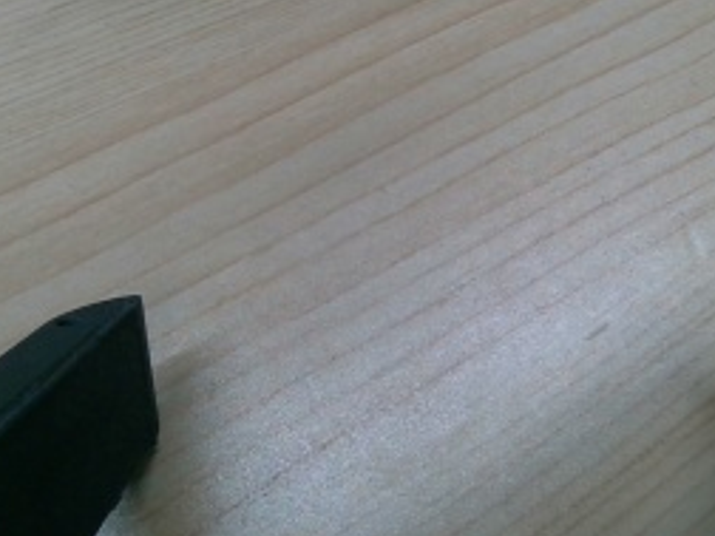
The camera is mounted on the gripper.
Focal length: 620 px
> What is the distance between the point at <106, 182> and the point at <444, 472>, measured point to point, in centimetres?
9.2 cm.
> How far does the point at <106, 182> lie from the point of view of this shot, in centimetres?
13.5 cm.
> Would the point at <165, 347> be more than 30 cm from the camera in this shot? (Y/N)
N.
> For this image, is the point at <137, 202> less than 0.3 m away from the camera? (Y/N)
Y.
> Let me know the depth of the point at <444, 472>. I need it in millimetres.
110 mm.
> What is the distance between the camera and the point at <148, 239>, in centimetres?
12.9 cm.
